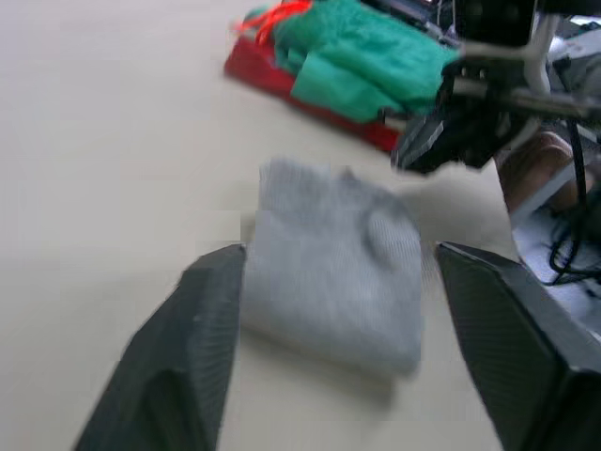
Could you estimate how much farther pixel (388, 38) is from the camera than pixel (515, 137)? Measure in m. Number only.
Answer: 0.120
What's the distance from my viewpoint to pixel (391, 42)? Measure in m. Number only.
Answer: 0.339
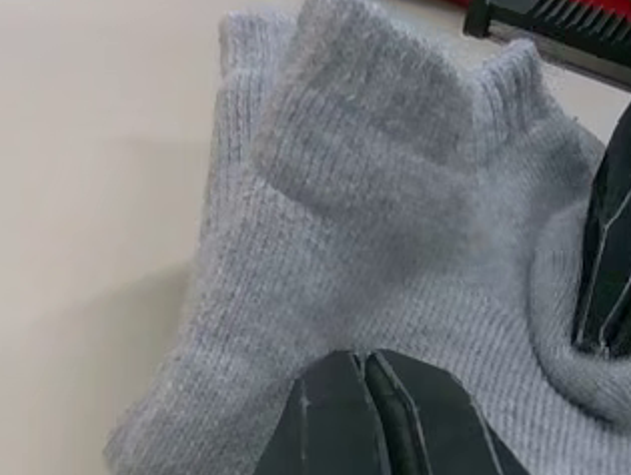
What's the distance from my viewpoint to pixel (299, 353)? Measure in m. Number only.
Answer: 0.097
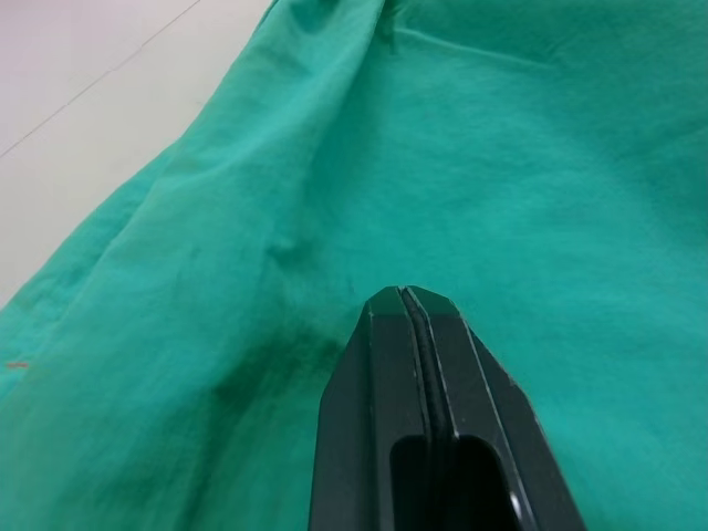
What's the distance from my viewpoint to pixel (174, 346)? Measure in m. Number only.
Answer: 0.075
